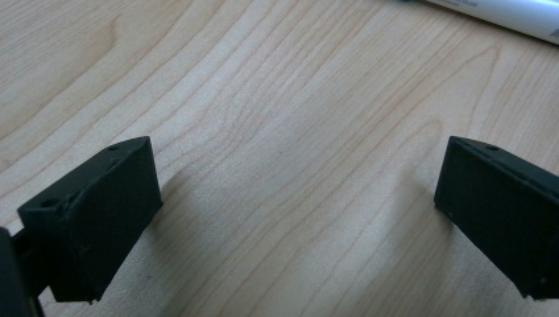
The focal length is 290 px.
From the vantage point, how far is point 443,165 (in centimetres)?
8.1

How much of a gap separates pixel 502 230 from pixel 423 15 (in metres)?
0.103

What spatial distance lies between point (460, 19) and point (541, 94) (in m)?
0.046

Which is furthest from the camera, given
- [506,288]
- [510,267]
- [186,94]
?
[186,94]

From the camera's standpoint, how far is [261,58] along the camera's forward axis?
0.383 feet

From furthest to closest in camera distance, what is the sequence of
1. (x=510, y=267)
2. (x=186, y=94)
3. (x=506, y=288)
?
(x=186, y=94), (x=506, y=288), (x=510, y=267)

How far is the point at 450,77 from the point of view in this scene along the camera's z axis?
11.5 centimetres

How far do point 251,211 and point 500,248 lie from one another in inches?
2.63

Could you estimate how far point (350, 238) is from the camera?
0.300 feet

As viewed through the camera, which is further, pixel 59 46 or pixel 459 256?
pixel 59 46

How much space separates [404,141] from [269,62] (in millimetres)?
60

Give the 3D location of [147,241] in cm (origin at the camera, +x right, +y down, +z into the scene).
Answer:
(-4.2, 2.6, 9.0)

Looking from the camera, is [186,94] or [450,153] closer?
[450,153]

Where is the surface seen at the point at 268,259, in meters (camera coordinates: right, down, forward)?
(-0.004, 0.031, 0.088)

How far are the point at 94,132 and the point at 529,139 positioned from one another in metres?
0.160

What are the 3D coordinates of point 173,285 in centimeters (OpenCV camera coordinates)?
(-3.2, 3.8, 8.5)

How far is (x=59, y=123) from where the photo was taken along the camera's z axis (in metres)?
0.104

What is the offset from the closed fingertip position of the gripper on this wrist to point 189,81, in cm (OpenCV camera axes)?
(-4.0, -2.6, 0.4)

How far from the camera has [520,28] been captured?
0.117 m

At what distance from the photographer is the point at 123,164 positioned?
6.4cm

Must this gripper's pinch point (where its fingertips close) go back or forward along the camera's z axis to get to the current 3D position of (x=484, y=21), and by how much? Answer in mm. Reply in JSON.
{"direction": "forward", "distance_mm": 19}

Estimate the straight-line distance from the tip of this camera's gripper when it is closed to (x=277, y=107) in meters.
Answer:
0.016

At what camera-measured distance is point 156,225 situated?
9.2 cm

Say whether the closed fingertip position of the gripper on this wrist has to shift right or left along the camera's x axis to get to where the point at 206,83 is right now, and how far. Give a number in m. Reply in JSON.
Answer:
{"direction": "left", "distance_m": 0.033}

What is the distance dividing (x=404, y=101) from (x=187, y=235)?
9.3cm

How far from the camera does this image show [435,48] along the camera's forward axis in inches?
4.74
